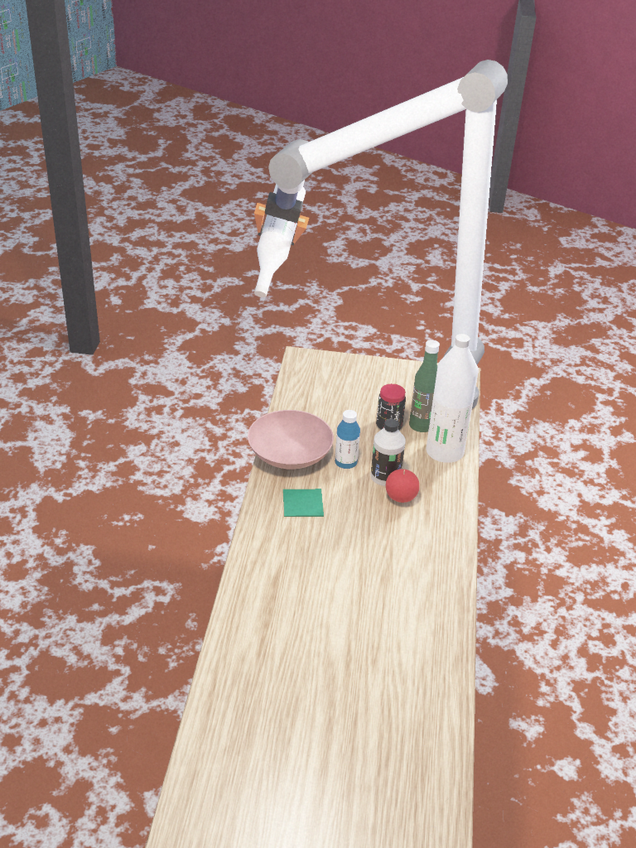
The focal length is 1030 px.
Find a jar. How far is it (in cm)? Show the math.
Position in the image: (391, 405)
Opposite edges: (377, 405), (404, 408)
Apparent size = sqrt((404 - 377)^2 + (408 - 405)^2) = 27 px
True size ≈ 6.1 cm
Distance from the camera = focal length * true size / apparent size = 1030 * 6.1 / 27 = 232.7 cm
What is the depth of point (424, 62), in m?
4.786
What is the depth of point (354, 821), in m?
1.648
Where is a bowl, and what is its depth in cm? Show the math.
Position in the image: (290, 439)
Opposite edges: (248, 439), (333, 439)
Apparent size = 333 - 248 = 85 px
True size ≈ 19.1 cm
Distance from the camera = focal length * true size / apparent size = 1030 * 19.1 / 85 = 231.4 cm
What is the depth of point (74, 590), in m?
2.799
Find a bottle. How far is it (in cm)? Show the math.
Position in the image: (452, 402)
Opposite edges: (434, 395), (472, 401)
Apparent size = sqrt((472 - 434)^2 + (401 - 395)^2) = 38 px
True size ≈ 8.3 cm
Distance from the camera = focal length * true size / apparent size = 1030 * 8.3 / 38 = 225.0 cm
